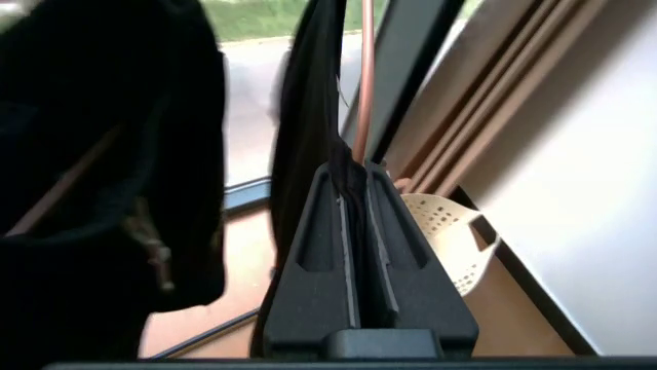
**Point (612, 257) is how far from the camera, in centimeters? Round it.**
107

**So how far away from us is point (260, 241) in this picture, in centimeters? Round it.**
133

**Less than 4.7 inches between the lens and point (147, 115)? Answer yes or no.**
no

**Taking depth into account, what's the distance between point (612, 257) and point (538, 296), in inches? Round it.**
15

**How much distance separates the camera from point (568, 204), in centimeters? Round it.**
112

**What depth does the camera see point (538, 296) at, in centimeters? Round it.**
137

